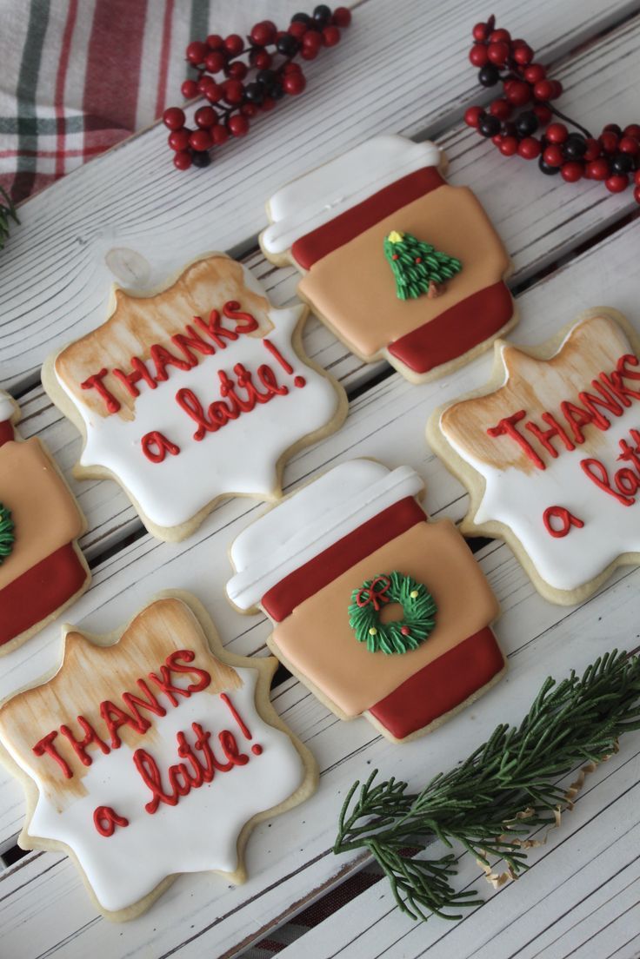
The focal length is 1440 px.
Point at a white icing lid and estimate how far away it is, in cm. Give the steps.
Position in the image: (313, 523)
Opposite edges: (226, 584), (409, 467)
Apparent size = sqrt((409 - 226)^2 + (584 - 467)^2) = 217 px
Actual size: about 6.7 cm
Depth = focal length * actual size / apparent size = 1440 * 6.7 / 217 = 44.5 cm
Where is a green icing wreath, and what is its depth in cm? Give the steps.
Position in the image: (395, 628)
Opposite edges: (350, 614), (436, 611)
Apparent size = sqrt((436 - 350)^2 + (614 - 611)^2) = 86 px
Actual size: about 2.6 cm
Depth = focal length * actual size / apparent size = 1440 * 2.6 / 86 = 43.5 cm
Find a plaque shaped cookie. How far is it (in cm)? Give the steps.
Position in the image: (193, 394)
Opposite edges: (81, 429), (308, 360)
Apparent size = sqrt((308 - 81)^2 + (429 - 360)^2) = 237 px
Actual size: about 7.6 cm
Depth = focal length * actual size / apparent size = 1440 * 7.6 / 237 = 46.2 cm
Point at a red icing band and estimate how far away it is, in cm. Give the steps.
Position in the image: (341, 557)
Opposite edges: (264, 609), (417, 505)
Apparent size = sqrt((417 - 264)^2 + (609 - 505)^2) = 185 px
Actual size: about 5.7 cm
Depth = focal length * actual size / apparent size = 1440 * 5.7 / 185 = 44.4 cm
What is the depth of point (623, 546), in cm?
44.7
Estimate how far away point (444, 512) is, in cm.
45.8
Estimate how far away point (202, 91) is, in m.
0.49
